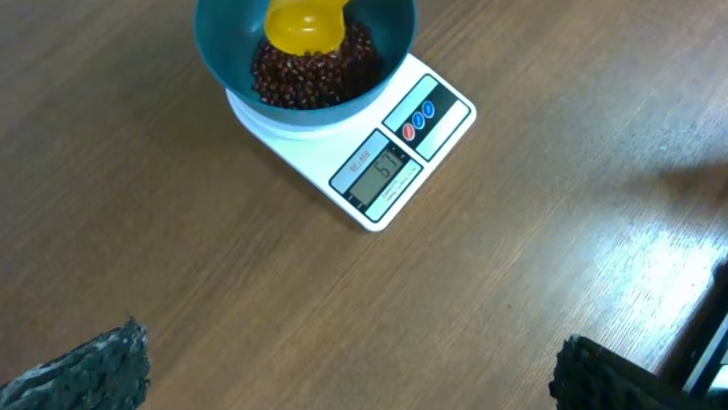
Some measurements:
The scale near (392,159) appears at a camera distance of 15.4 in.
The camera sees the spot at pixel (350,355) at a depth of 14.5 in.
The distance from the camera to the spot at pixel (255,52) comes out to 15.4 in.
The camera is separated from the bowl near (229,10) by 14.4 in.
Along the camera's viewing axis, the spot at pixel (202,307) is 14.8 in out.
